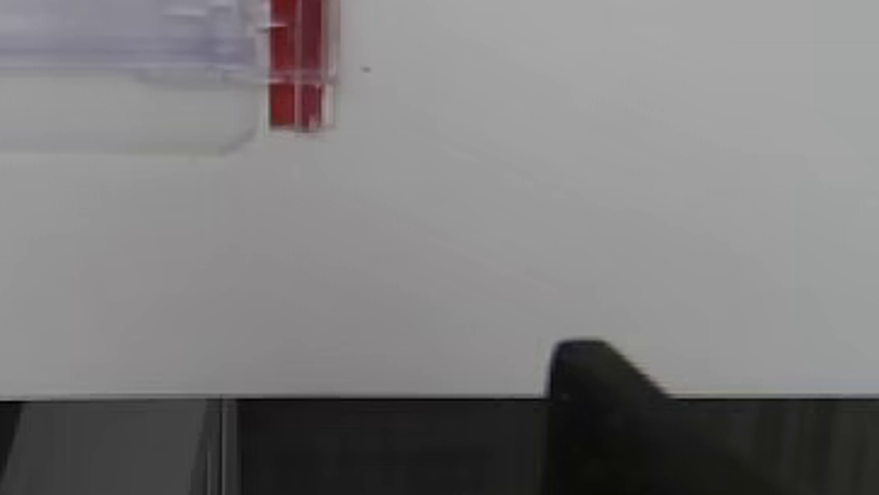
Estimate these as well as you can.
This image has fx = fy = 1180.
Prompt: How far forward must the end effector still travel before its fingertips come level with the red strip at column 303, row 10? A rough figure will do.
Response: Approx. 11 cm.

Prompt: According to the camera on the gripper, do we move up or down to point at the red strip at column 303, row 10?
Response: Shift up, then it points at the red strip at column 303, row 10.

